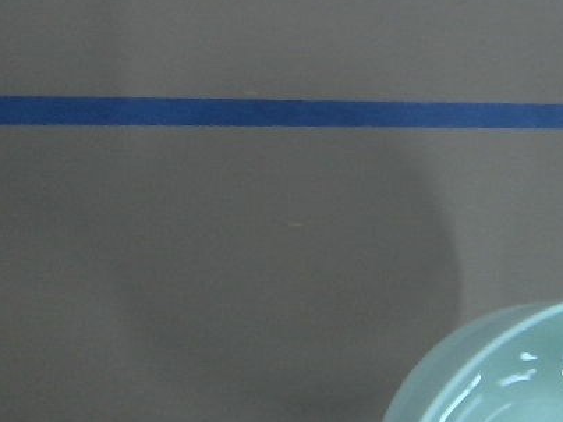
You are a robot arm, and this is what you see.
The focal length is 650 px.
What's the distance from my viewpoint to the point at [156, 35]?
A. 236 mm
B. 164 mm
A
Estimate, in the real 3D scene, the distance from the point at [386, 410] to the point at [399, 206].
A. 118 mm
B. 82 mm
B
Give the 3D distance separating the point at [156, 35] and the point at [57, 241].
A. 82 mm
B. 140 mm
A
